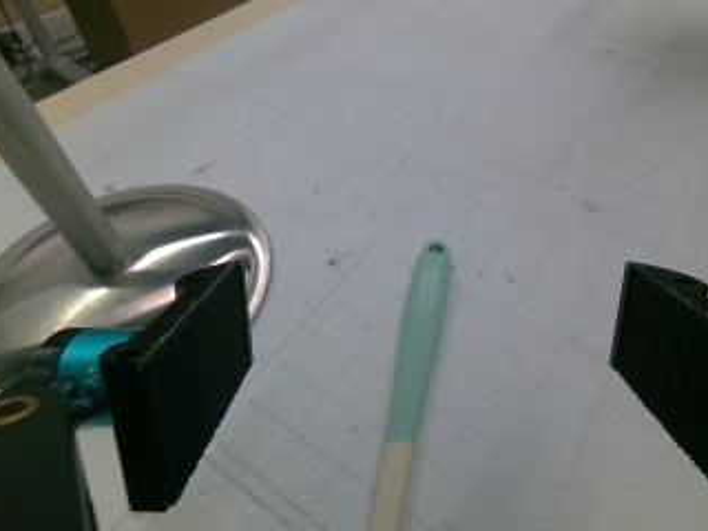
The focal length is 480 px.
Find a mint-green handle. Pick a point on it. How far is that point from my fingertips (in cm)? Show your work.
Where the fingertips would meet: pixel (426, 297), depth ≈ 11.4 cm
Mint-green handle: pixel (425, 306), depth ≈ 22.6 cm
Forward = object depth - fingertip depth = 22.6 - 11.4 = 11.2 cm
Right of the fingertips ≈ 0.9 cm
Down from the fingertips ≈ 1.2 cm
Distance = √(forward² + right² + down²) = √(11.2² + 0.9² + 1.2²) = 11.3 cm
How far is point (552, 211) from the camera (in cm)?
26.8
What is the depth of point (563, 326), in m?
0.22
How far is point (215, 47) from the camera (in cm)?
41.9
